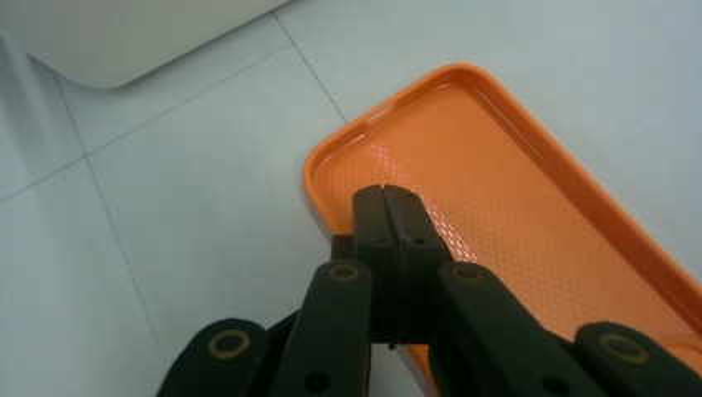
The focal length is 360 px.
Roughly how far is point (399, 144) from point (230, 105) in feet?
0.214

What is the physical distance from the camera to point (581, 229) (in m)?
0.112

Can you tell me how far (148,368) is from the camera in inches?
4.41

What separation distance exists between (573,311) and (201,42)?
0.520 feet

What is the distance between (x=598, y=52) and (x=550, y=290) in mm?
89

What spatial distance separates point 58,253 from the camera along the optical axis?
0.125m

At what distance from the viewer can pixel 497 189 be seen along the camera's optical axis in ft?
0.385

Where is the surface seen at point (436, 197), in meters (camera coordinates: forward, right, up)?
(0.119, 0.029, 0.001)

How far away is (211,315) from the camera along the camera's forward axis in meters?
0.115

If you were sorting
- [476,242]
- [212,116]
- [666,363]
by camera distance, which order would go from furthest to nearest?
[212,116] > [476,242] > [666,363]

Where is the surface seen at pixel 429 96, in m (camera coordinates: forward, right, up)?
(0.130, 0.029, 0.037)

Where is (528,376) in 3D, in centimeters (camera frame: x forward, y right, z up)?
(4.5, 2.3, -2.3)

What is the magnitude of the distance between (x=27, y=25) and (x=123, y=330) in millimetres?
96

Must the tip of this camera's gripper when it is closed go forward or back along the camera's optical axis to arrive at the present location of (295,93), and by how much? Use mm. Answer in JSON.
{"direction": "forward", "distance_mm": 22}

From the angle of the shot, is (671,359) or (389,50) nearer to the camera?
(671,359)

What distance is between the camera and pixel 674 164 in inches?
4.57

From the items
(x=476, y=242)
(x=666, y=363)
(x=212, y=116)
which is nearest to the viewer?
(x=666, y=363)

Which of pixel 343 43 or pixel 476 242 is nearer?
pixel 476 242

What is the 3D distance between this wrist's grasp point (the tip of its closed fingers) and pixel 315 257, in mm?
23

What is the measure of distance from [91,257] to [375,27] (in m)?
0.133

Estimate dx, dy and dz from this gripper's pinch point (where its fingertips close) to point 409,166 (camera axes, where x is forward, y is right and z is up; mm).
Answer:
(10, 11, 20)

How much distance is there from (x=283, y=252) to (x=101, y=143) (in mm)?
84

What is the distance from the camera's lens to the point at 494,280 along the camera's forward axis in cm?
6.7

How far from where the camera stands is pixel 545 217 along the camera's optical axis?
114 mm

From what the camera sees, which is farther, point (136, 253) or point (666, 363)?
point (136, 253)

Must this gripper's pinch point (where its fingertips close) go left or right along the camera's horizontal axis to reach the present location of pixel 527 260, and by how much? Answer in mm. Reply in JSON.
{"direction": "right", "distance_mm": 46}

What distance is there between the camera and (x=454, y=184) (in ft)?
0.391
